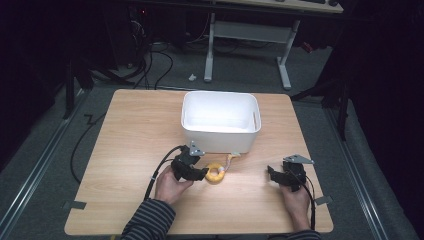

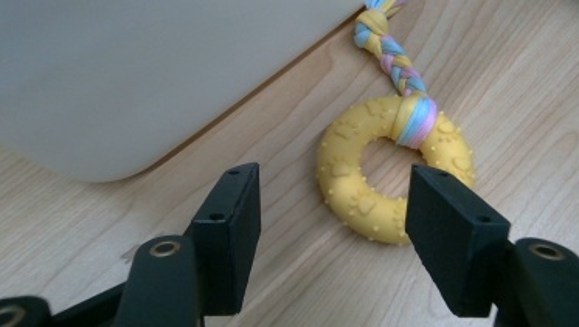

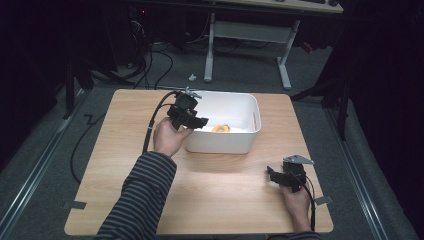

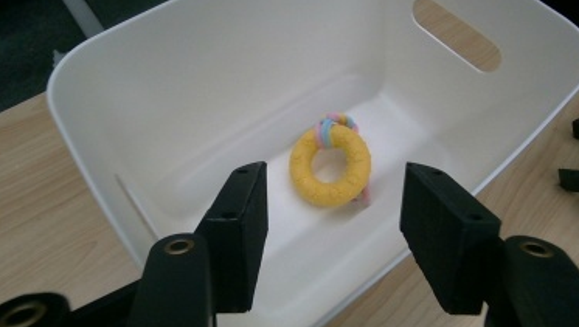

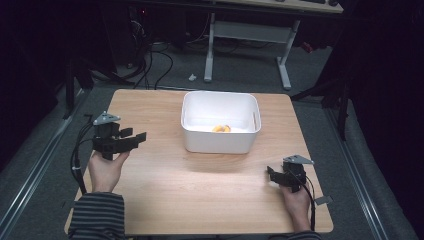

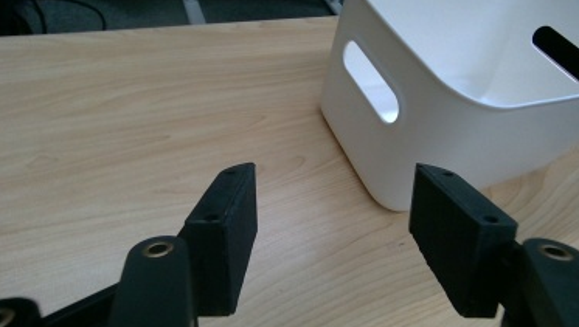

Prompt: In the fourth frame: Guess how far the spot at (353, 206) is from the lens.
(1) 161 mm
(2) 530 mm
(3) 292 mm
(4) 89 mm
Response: 3

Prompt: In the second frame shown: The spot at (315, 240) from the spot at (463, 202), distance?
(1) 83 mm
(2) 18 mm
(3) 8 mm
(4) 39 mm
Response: 1

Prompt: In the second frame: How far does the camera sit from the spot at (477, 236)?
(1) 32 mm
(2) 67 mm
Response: 2

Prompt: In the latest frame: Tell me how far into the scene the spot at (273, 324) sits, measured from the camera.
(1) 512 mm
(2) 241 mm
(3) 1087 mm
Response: 2

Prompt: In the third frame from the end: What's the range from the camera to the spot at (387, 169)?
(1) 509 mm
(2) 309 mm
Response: 2

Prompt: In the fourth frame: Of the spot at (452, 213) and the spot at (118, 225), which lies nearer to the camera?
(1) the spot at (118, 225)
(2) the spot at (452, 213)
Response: 2

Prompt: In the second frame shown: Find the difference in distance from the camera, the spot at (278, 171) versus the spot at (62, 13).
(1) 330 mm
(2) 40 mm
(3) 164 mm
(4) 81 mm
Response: 4

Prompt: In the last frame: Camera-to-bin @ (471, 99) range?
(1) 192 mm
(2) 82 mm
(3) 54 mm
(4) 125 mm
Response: 1

